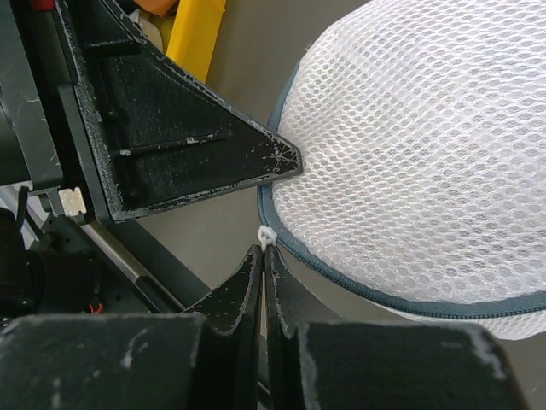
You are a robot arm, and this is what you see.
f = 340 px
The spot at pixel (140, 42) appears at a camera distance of 12.0 cm.
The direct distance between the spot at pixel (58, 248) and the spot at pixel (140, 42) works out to 33.5 cm.
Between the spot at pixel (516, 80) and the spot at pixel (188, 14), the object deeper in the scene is the spot at pixel (188, 14).
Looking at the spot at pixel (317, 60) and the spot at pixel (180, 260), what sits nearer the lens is the spot at pixel (317, 60).
